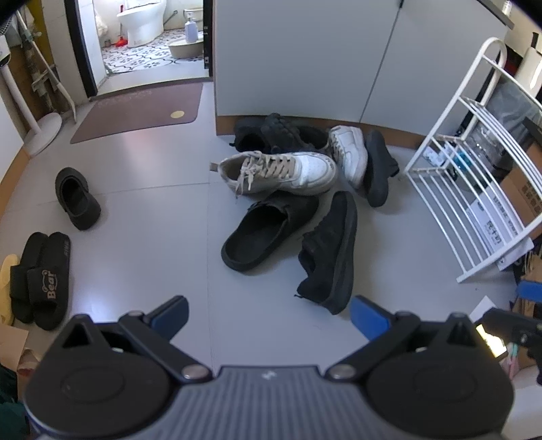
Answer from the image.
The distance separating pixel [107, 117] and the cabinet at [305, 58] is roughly 33.5 in.
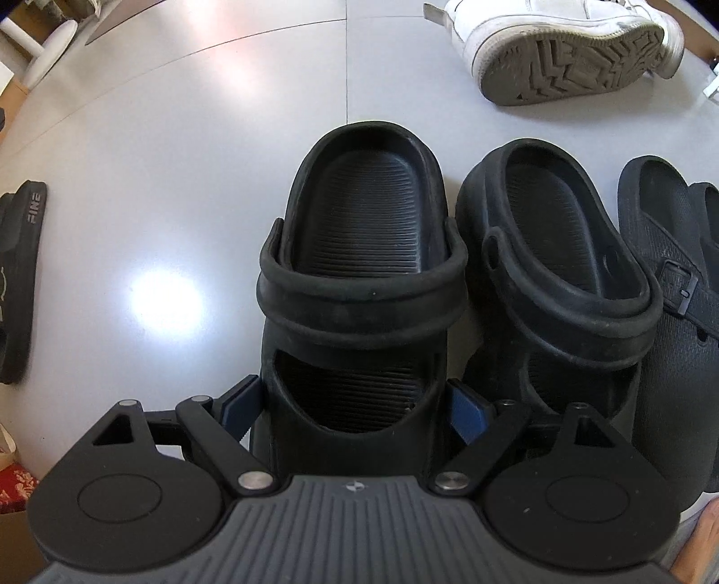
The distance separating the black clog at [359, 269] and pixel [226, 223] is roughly 6.0 in.
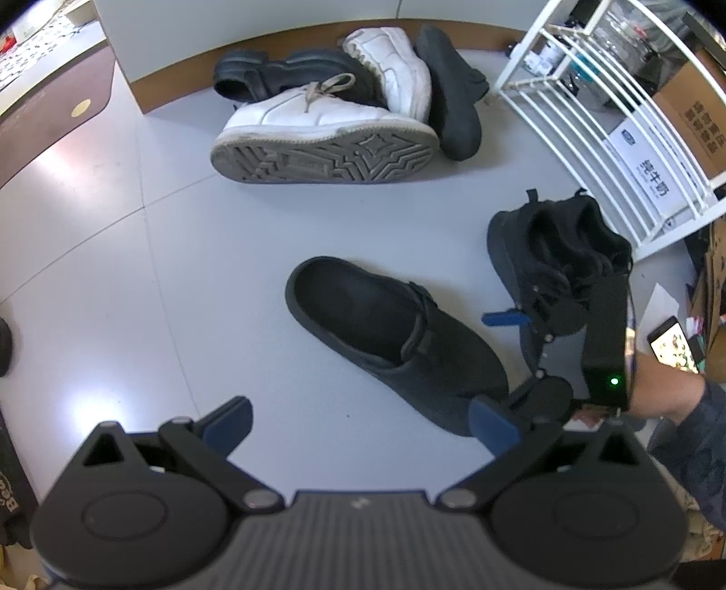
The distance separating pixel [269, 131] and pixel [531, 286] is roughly 14.9 in.
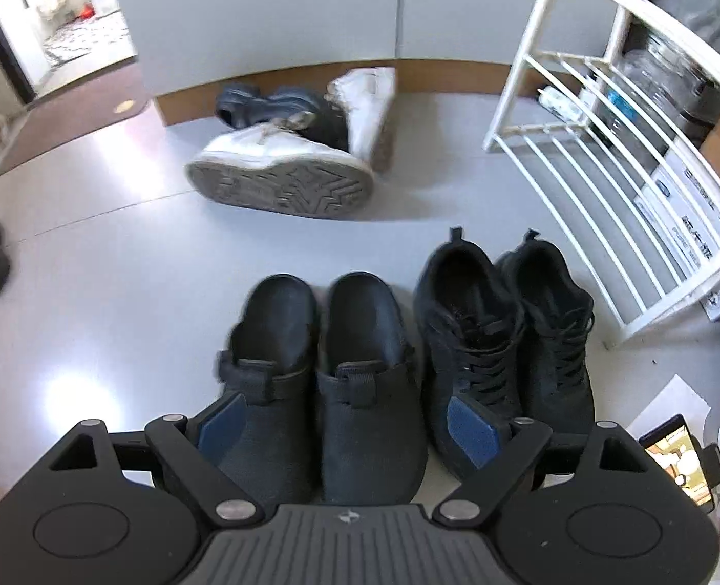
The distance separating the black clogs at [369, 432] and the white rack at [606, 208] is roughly 21.1 in.
